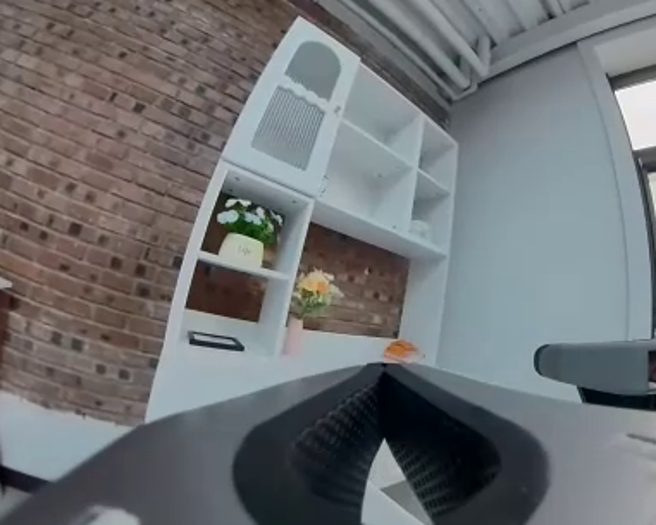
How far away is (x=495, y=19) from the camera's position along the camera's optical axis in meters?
1.116

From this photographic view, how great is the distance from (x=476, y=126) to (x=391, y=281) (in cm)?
126.9

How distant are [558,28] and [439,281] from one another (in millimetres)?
1854

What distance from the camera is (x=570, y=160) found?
900 mm

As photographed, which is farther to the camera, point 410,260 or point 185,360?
point 410,260

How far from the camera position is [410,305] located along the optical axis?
4.071ft

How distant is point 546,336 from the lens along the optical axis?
88.8 cm

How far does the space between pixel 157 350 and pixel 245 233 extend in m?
0.533

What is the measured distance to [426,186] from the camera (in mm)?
1155

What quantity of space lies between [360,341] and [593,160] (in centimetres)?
145.1

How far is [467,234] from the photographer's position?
1.377m

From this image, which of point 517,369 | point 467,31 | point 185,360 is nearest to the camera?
point 185,360

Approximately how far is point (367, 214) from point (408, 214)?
23.9cm

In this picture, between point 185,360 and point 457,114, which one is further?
point 457,114

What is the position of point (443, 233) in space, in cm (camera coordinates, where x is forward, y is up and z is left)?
(114.8, 13.7, -54.6)

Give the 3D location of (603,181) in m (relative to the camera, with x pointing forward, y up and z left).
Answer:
(0.750, 0.361, -1.255)

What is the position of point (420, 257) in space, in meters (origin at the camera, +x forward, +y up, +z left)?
(1.234, 0.022, -0.459)

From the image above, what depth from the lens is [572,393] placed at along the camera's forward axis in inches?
28.83

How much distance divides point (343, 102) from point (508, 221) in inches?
41.10

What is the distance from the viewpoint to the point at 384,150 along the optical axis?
97.1cm

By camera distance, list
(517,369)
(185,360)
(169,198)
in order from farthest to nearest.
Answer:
(517,369), (169,198), (185,360)

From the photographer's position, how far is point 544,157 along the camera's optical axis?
1027 mm

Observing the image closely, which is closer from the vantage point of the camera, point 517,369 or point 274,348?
point 274,348
